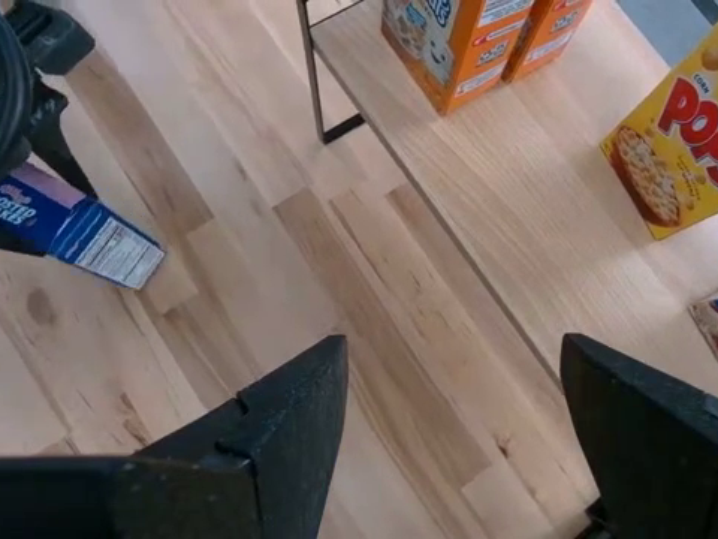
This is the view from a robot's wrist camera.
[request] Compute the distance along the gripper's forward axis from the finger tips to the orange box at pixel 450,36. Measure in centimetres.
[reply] 17.1
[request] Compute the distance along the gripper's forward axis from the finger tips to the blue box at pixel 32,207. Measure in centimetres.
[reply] 18.2
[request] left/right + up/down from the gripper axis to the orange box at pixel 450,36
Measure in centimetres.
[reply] 0.7 right / 8.0 up
